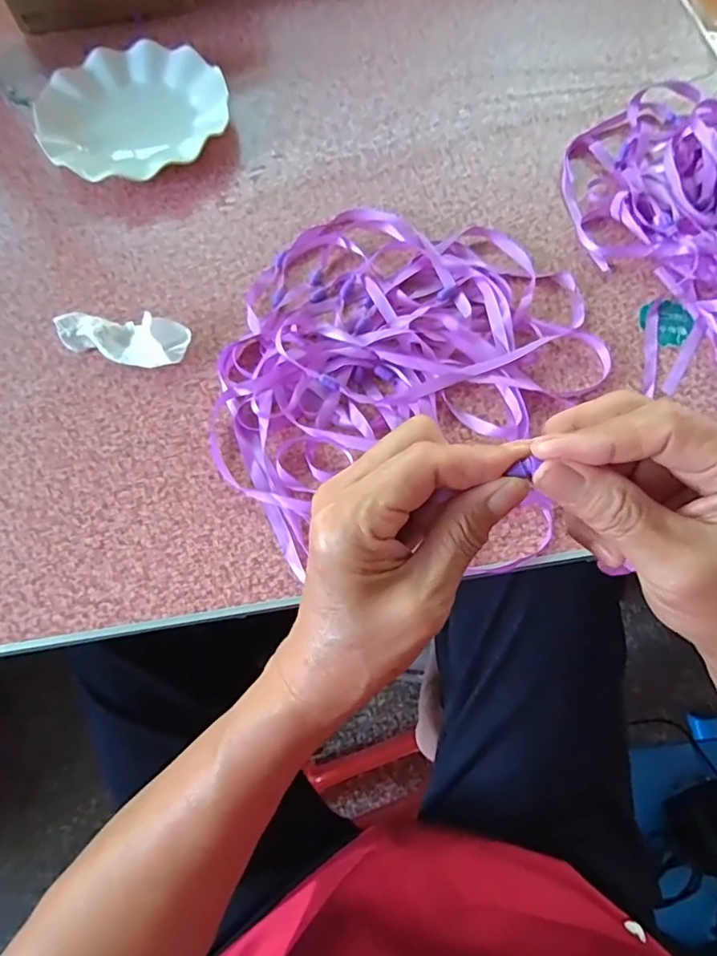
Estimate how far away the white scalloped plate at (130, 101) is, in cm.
53.7
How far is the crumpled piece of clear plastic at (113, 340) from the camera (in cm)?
44.5
